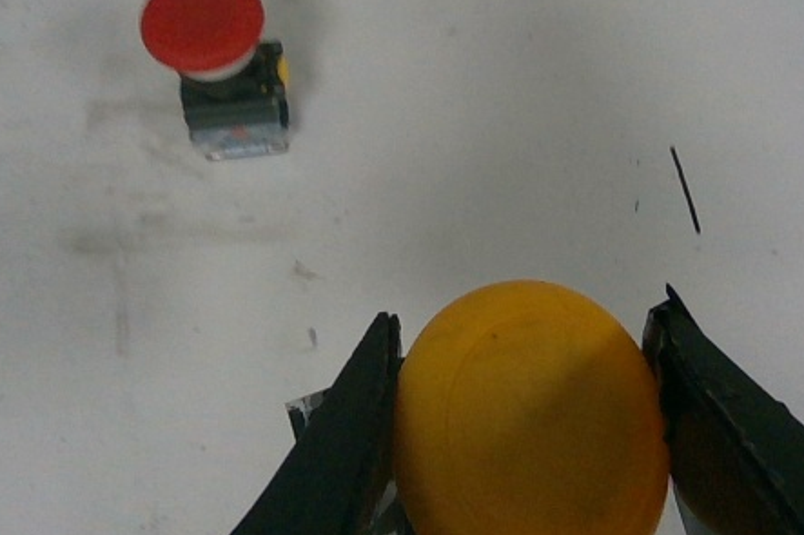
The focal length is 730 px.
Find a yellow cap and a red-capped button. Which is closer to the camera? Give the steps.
Yellow cap: at (530, 447), depth ~ 8.1 cm
Red-capped button: at (204, 17), depth ~ 22.3 cm
Compare the depths: 8.1 < 22.3
Answer: yellow cap
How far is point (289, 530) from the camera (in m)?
0.065
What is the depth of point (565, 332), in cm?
8.8
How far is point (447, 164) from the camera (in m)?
0.289
